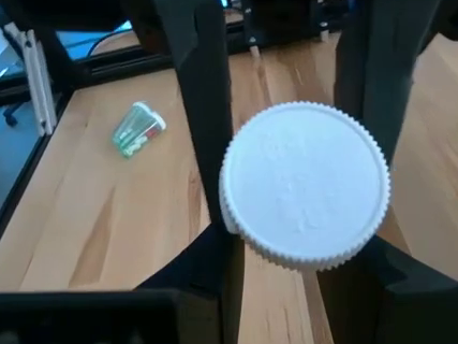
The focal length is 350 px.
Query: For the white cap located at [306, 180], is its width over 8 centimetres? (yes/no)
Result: no
